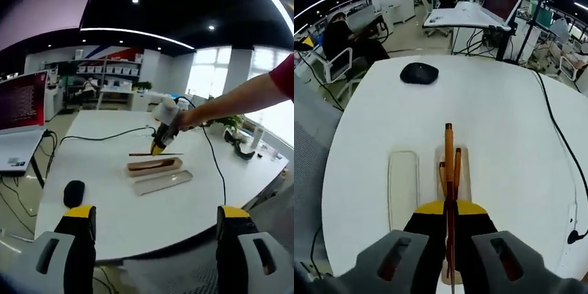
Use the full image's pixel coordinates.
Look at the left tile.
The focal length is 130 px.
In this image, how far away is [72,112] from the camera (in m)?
3.50

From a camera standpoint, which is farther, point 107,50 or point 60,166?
point 107,50

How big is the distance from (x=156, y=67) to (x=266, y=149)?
217.22 inches

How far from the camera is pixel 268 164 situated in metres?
0.72

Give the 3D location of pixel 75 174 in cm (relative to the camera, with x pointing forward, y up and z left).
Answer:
(40.7, -9.5, 25.7)

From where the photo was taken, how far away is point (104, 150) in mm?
570

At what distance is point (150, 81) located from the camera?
5.29m

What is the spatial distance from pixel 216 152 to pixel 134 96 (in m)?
2.76

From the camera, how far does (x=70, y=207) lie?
11.24 inches

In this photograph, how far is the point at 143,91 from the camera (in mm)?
3269

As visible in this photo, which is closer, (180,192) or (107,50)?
(180,192)

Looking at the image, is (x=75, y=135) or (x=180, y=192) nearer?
(x=180, y=192)

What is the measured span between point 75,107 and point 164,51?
4454mm

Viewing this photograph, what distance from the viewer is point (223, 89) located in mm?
2612

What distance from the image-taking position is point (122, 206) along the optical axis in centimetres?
33.5

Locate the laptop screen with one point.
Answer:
(19, 99)

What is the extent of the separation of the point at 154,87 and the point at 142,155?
222.35 inches

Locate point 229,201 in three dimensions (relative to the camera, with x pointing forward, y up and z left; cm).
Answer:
(38.0, -20.4, -30.1)
